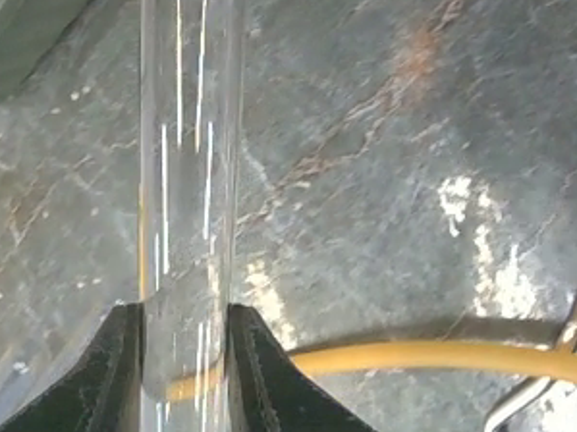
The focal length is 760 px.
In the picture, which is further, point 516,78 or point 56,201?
point 56,201

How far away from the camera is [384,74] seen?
209mm

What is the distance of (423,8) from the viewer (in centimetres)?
19.9

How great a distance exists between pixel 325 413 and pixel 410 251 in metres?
0.132

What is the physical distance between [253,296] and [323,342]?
28 mm

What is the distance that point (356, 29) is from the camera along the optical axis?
0.210 meters

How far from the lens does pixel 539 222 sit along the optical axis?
196 millimetres

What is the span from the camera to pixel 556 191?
7.56 inches

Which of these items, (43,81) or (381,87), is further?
(43,81)

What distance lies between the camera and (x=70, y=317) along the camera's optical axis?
0.312m

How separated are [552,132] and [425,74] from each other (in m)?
0.035

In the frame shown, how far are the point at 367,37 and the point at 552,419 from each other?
0.112 metres

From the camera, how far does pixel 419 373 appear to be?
0.740 ft

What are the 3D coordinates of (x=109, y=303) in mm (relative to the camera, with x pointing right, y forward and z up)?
(-72, 295, -35)

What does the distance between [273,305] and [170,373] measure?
0.373 ft

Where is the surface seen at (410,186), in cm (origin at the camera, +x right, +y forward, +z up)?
(3.3, 21.3, 0.8)

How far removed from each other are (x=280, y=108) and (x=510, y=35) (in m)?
0.070

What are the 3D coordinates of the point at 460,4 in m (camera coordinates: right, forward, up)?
(0.042, 0.193, 0.052)

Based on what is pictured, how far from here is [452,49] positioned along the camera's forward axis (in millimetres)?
197

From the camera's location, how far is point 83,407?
0.089 metres
